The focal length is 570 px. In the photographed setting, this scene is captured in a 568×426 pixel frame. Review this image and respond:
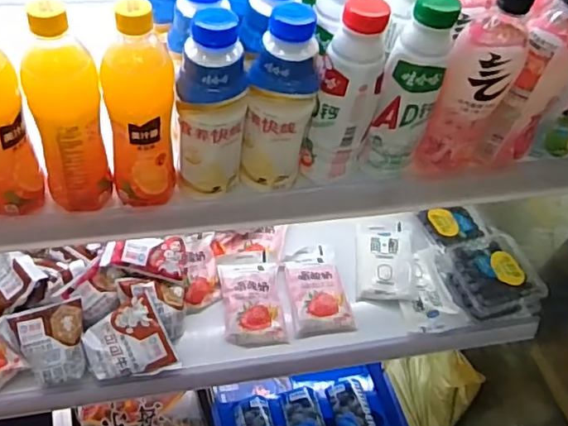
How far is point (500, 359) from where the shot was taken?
1.065m

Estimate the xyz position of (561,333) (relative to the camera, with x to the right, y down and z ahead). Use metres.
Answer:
(0.436, 0.192, 0.935)

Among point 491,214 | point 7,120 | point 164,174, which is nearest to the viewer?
point 7,120

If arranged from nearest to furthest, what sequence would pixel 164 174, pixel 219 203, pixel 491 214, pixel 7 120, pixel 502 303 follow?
pixel 7 120 < pixel 164 174 < pixel 219 203 < pixel 502 303 < pixel 491 214

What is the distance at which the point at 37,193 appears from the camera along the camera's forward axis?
0.546 metres

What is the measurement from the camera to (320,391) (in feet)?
2.889

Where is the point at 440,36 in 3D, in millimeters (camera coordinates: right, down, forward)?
(138, -156, 544)

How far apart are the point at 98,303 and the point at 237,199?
0.257m

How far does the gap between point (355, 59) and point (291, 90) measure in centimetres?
6.2

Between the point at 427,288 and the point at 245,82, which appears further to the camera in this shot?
the point at 427,288

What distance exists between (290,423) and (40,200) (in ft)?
1.648

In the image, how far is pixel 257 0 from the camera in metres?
0.555

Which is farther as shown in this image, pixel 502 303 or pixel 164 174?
pixel 502 303

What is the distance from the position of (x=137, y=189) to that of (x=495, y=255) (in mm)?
571

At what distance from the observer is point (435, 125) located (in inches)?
24.79

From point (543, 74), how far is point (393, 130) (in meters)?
0.146

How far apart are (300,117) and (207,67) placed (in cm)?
10.5

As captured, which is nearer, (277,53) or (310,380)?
(277,53)

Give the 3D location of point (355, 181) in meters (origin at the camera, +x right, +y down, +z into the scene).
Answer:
(0.079, -0.034, 0.662)

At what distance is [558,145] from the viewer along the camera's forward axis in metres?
0.676

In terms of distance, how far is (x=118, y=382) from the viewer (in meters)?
0.730

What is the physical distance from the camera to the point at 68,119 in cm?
48.3

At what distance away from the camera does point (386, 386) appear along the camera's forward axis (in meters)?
0.896
